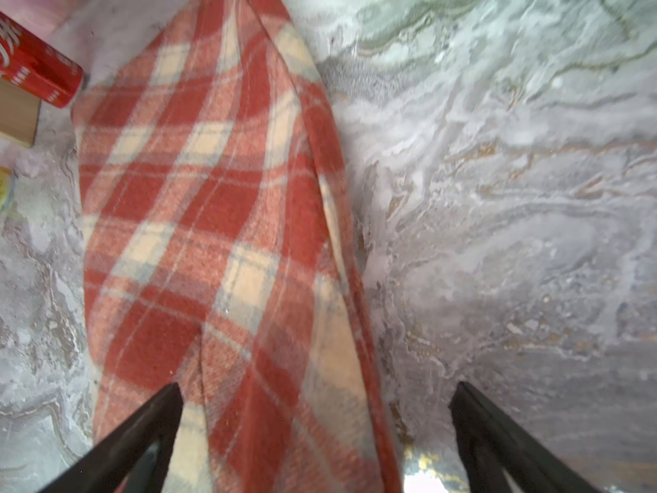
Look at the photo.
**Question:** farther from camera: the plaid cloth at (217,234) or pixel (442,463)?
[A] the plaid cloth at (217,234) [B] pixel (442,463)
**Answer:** [A] the plaid cloth at (217,234)

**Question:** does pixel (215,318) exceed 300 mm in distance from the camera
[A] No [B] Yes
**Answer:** [A] No

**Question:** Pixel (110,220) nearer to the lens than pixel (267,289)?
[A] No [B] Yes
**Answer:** [A] No

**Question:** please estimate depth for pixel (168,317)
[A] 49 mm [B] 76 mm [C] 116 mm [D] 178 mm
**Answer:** [D] 178 mm

